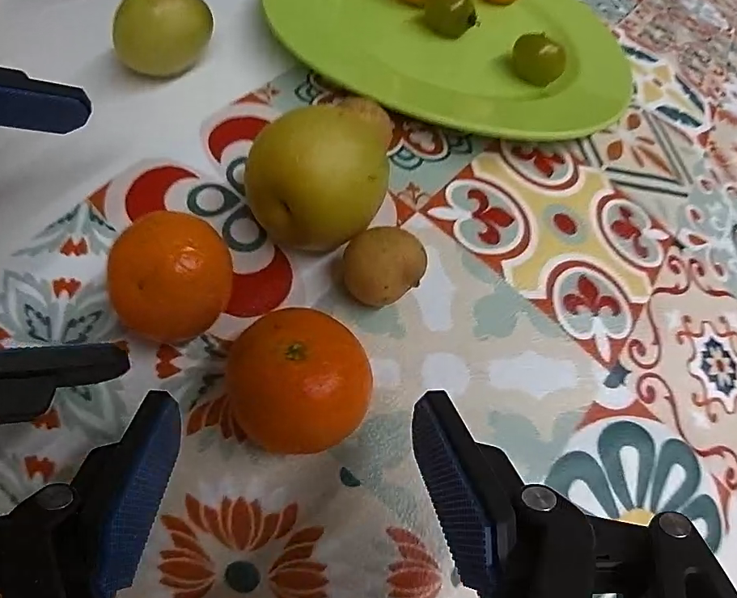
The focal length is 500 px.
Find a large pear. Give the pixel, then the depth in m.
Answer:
(318, 179), 0.147 m

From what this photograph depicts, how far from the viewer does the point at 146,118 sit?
0.201 meters

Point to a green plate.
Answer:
(338, 34)

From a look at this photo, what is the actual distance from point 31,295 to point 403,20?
0.238 meters

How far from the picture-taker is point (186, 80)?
0.709 feet

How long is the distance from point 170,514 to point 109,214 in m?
0.116

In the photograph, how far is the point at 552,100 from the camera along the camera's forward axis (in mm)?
224

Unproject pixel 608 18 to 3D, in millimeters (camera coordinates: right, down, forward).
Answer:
(199, -213, 317)

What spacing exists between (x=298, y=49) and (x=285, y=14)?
0.038m

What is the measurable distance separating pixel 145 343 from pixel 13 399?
0.067 m

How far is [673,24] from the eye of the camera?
34.6 cm

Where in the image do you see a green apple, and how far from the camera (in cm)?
(162, 27), 18.4 cm

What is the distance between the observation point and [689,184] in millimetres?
235

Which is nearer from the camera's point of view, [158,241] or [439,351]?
[158,241]

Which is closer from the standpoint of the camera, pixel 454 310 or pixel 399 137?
pixel 454 310

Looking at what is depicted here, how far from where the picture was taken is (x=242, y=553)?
13.0 cm

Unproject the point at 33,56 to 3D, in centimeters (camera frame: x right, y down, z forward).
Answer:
(-19.2, -14.2, 21.8)

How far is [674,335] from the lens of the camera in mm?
187

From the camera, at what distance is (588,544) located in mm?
70

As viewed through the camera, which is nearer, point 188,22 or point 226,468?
point 226,468
